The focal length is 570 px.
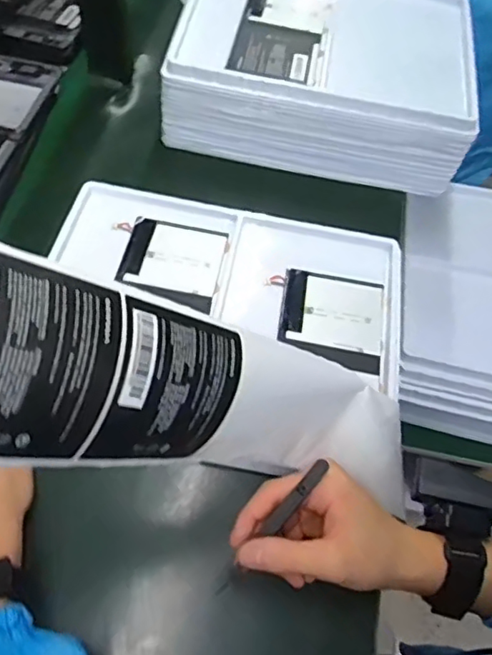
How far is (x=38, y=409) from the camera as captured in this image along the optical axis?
0.219m

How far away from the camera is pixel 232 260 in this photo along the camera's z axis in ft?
1.791

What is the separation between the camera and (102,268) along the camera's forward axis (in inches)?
20.49

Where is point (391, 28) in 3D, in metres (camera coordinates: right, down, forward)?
(0.165, -0.341, 0.647)

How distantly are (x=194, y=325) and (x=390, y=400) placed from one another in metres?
0.241

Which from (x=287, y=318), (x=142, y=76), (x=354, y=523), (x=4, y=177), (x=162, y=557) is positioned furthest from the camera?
(x=162, y=557)

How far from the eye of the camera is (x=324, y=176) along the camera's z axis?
65.2 cm

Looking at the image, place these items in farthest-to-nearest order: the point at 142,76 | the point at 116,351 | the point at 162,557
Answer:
1. the point at 162,557
2. the point at 142,76
3. the point at 116,351

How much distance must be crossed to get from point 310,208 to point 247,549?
1.301 feet

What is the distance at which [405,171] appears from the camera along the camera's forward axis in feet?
2.051

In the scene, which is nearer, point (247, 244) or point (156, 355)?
point (156, 355)

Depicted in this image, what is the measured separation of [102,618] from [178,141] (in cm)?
57.0

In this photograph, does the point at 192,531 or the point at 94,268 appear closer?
the point at 94,268

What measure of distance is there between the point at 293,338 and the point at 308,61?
30.4cm

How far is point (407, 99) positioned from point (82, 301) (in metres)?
0.475

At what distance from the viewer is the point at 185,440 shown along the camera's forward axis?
0.959ft

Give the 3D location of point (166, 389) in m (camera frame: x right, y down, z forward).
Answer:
(-0.037, 0.029, 0.268)

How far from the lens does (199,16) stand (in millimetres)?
673

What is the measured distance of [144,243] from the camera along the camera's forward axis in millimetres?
541

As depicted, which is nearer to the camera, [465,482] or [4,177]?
[465,482]

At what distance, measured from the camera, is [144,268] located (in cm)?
52.9

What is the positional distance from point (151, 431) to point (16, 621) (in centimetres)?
16.0

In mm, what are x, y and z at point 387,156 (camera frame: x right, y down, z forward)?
(152, -184, 615)
